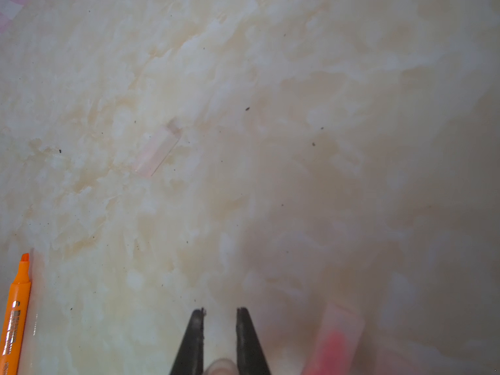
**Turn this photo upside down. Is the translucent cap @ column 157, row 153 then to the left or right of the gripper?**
right

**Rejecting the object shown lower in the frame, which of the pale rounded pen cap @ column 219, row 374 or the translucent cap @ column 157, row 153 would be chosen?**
the translucent cap

